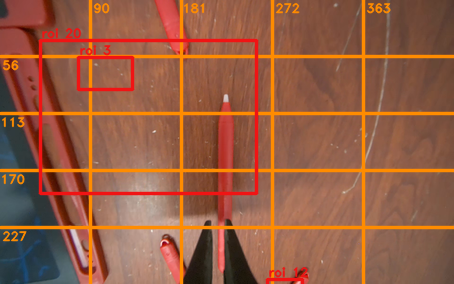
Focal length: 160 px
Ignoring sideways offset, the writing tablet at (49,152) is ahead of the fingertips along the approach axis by 1 cm.
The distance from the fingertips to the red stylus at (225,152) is 4 cm.
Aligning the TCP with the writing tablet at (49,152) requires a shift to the left.
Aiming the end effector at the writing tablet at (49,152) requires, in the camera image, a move up.
